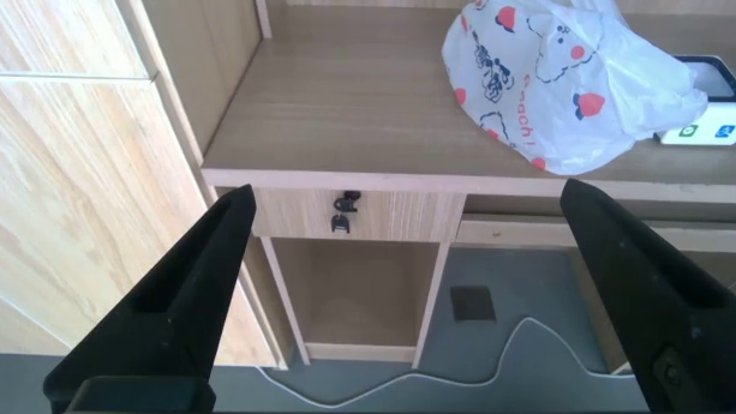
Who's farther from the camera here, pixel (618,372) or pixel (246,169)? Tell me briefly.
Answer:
Pixel (618,372) is the farther one.
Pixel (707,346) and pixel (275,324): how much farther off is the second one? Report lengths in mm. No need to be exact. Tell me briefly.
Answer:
It's 745mm deeper.
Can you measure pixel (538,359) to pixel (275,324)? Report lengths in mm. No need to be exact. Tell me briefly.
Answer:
roughly 682mm
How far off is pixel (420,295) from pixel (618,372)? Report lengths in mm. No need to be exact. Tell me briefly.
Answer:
They're about 594mm apart.
